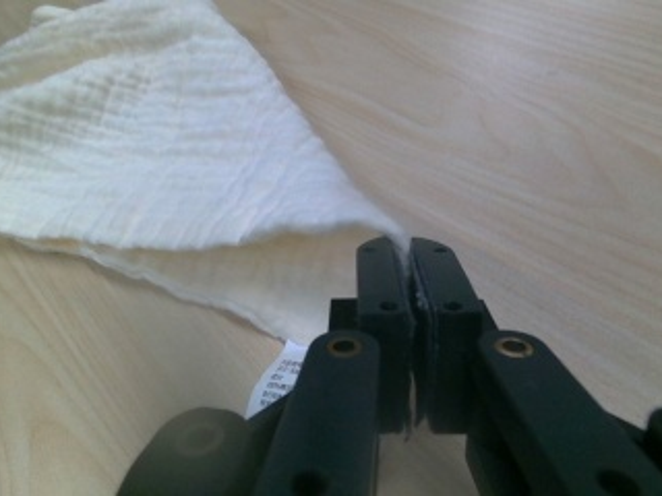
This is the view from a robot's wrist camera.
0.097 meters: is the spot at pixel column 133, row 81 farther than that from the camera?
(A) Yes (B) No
(A) Yes
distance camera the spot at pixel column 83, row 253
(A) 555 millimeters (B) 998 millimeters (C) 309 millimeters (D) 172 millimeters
(D) 172 millimeters
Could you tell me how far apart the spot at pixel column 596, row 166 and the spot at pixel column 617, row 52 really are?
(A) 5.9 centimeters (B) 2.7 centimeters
(A) 5.9 centimeters
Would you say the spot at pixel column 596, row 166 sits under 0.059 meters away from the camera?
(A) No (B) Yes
(A) No
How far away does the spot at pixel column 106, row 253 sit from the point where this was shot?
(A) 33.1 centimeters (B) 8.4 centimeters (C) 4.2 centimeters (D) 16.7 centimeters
(D) 16.7 centimeters
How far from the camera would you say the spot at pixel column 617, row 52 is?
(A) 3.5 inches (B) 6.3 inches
(B) 6.3 inches
